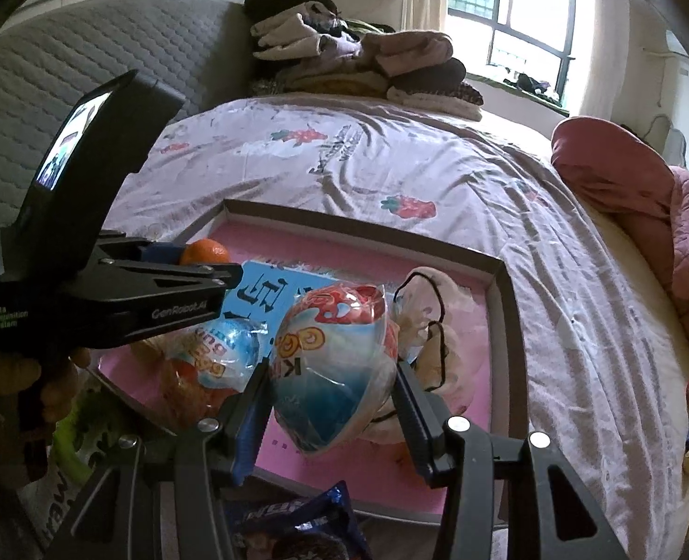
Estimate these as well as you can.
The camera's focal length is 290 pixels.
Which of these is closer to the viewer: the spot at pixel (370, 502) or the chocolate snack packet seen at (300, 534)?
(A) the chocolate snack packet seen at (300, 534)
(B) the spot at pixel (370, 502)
(A)
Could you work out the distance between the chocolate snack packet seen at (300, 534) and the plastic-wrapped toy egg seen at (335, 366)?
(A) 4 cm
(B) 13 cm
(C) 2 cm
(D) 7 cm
(D)
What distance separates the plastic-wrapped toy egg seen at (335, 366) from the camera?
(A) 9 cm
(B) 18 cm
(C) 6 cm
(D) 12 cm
(A)
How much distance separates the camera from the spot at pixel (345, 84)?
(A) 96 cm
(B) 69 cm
(A)
